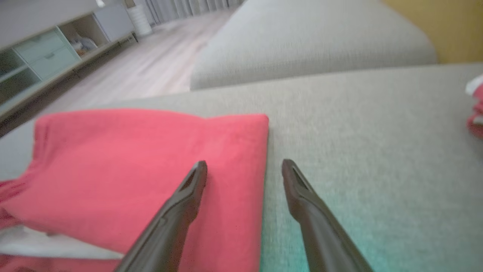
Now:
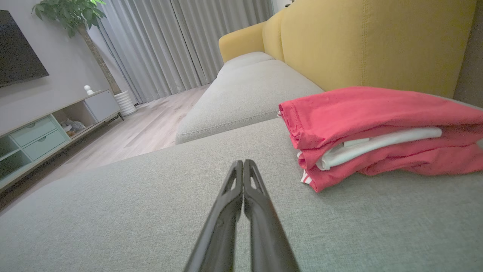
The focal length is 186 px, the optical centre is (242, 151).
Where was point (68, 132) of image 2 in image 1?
[79, 50]
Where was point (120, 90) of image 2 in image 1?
[134, 4]
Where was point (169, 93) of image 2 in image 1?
[190, 13]
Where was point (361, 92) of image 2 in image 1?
out of view
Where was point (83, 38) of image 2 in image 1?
out of view
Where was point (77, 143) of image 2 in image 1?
[88, 64]
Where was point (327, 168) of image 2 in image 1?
out of view
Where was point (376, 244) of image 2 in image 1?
out of view
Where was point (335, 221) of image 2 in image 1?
out of view
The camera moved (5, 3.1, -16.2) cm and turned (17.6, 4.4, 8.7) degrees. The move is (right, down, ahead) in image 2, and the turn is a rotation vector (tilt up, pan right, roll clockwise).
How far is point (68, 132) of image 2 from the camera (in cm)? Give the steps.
Same point in image 1: (79, 50)
Lens distortion: too large to triangulate
Estimated depth ≈ 208.6 cm
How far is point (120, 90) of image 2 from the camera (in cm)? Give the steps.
Same point in image 1: (134, 4)
Lens distortion: small
Corrected for the turn = (134, 4) rotated by (-17.6, -4.4, -8.7) degrees = (118, 92)
Shift in x = 118 - 120 = -2 px, too small to triangulate
Estimated depth ≈ 301.3 cm
